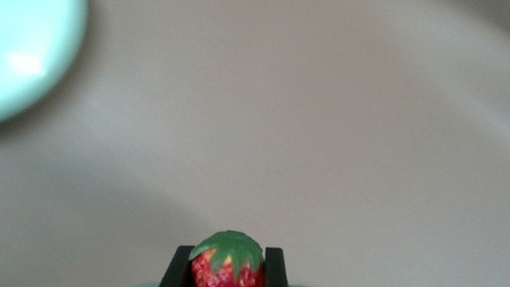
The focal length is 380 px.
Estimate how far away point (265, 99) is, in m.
0.322
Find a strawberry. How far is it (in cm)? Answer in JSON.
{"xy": [227, 260], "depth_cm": 13.3}
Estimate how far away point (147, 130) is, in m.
0.316
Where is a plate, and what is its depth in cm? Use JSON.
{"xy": [16, 20], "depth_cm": 33.9}
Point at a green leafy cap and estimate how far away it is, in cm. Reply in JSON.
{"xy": [235, 244], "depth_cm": 13.9}
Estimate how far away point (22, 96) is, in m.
0.311
